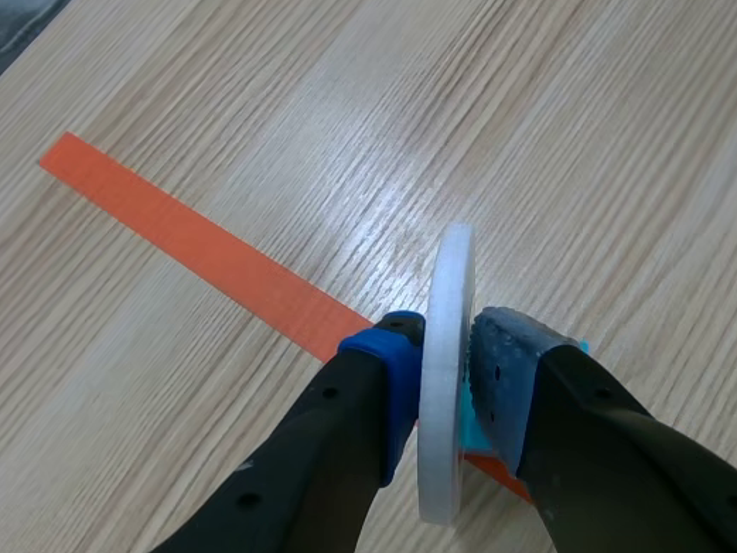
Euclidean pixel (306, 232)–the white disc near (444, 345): 12 centimeters
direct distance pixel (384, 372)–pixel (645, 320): 11 centimeters
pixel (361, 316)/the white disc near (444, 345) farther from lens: pixel (361, 316)
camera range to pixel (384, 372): 10 centimeters
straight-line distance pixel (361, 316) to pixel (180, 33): 18 centimeters
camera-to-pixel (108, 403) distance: 21 centimeters
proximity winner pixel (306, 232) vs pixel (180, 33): pixel (306, 232)
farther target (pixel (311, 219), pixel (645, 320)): pixel (311, 219)
